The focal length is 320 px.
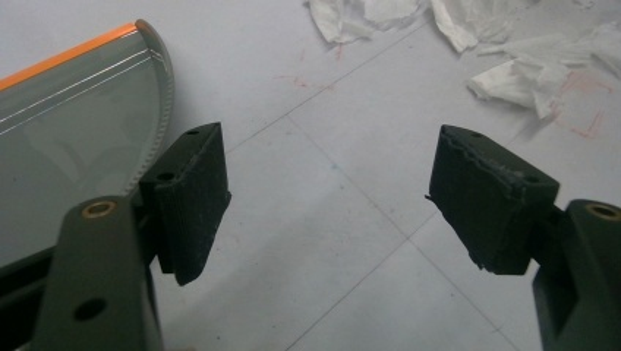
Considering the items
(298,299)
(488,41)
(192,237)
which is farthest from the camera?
(488,41)

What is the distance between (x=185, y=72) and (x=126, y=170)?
0.237 feet

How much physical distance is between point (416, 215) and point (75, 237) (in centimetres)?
13.5

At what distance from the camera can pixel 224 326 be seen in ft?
0.439

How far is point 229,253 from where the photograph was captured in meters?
0.147

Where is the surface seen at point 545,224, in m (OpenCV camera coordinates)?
(0.055, 0.011, 0.073)

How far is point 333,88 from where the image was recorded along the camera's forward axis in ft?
0.625

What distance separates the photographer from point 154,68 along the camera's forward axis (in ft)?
0.638

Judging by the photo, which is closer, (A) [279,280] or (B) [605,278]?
(B) [605,278]

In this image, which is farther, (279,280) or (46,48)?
(46,48)

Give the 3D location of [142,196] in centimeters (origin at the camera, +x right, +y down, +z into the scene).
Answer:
(-4.0, 0.5, 7.6)

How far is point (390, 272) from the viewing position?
0.143 m

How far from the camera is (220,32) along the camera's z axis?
21.2cm

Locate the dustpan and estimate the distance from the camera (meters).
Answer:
[73,138], 0.173 meters

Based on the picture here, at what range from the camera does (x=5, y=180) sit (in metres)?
0.161

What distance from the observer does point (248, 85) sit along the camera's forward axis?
0.630 feet

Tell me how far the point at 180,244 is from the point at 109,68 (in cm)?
16.9

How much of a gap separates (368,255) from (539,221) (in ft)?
0.267
